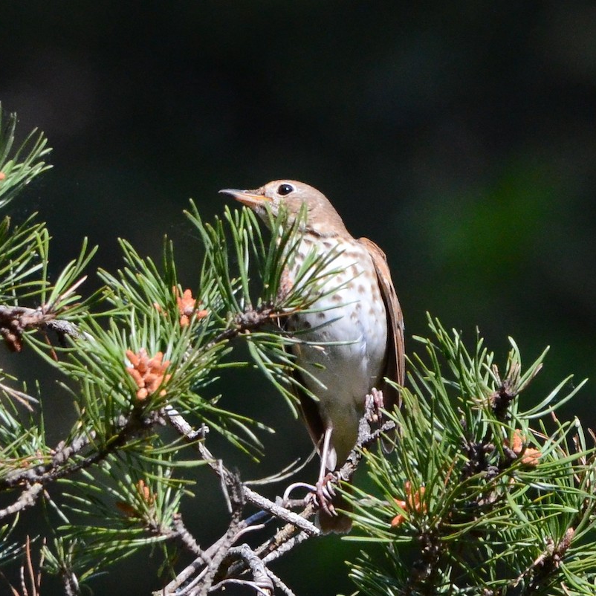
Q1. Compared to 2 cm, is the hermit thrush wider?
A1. Yes.

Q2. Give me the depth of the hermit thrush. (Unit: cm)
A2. 66.1

